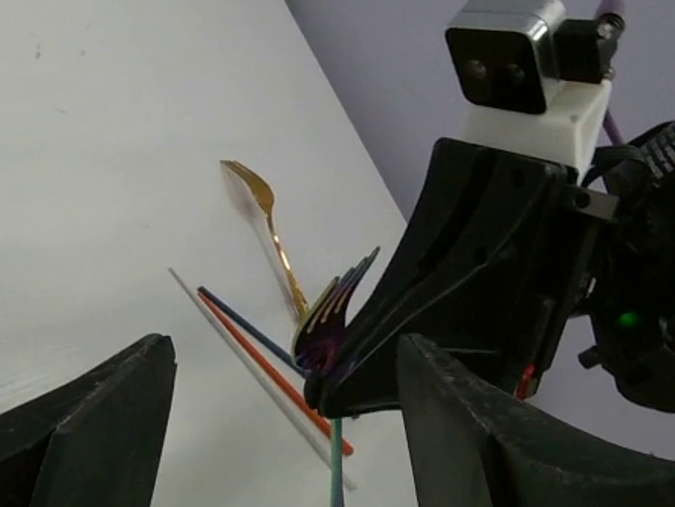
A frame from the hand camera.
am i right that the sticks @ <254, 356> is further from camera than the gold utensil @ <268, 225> No
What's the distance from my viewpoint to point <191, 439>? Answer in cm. Maybe 38.8 cm.
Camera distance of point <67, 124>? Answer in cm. I'd estimate 43.9 cm.
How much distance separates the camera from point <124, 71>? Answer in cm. 51.8 cm or so.
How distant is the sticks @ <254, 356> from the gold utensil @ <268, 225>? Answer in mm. Estimated: 134 mm.
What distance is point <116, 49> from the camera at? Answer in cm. I'd say 52.3 cm.
